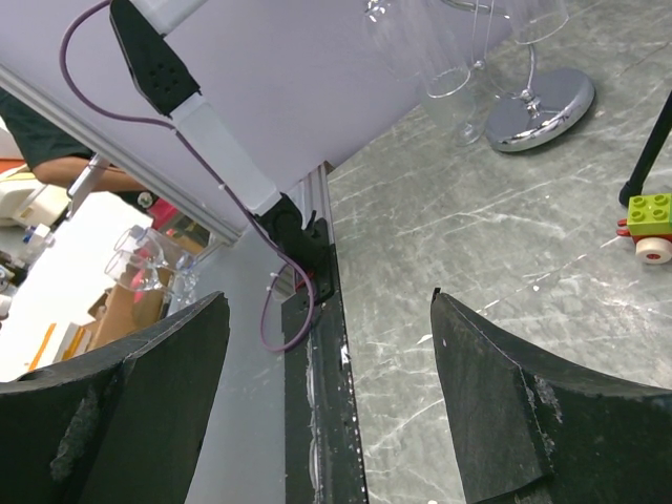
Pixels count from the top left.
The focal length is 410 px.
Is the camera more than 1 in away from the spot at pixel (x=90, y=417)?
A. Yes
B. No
A

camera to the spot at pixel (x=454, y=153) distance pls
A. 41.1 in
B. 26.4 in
B

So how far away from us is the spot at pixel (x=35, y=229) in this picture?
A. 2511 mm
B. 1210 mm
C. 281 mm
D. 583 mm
A

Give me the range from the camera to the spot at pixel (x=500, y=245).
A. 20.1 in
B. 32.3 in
A

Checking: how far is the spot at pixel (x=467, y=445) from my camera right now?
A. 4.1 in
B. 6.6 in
A

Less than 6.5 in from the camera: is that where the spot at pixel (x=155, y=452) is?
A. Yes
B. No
A

